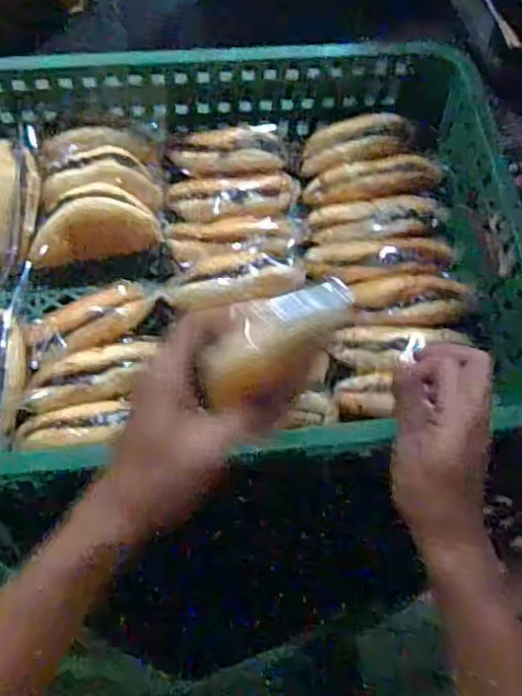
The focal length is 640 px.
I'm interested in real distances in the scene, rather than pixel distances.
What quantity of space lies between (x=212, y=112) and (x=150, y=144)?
80 millimetres

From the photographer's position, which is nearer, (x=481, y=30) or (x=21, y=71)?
(x=21, y=71)

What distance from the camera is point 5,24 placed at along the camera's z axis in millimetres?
1048

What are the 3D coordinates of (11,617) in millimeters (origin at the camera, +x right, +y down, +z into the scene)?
(-146, 155, 379)

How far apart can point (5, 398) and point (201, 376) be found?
0.268 m

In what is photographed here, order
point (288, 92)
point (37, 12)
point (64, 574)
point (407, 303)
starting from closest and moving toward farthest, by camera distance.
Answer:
point (64, 574)
point (407, 303)
point (288, 92)
point (37, 12)

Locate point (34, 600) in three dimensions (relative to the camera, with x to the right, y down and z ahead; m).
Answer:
(-0.134, 0.148, 0.385)

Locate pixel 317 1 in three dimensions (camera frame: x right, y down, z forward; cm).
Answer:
(11.9, -73.0, 128.5)

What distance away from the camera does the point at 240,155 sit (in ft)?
2.241

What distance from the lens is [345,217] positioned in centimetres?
70.1

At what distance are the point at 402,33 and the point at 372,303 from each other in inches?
35.06

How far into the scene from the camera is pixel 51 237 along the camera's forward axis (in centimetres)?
66.1

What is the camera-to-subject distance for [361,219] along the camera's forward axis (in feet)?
2.280

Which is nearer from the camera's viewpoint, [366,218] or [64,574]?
[64,574]

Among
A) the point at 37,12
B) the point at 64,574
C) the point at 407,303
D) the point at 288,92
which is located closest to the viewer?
the point at 64,574

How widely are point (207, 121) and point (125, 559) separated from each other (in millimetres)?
498

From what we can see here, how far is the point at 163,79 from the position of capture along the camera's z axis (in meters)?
0.660

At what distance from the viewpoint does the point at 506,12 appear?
3.526 feet

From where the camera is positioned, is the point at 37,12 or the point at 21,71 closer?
the point at 21,71

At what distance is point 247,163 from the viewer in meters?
0.694

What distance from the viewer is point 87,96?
0.656 metres

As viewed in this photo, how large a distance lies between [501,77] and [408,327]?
736 millimetres

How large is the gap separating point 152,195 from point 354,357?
282 millimetres
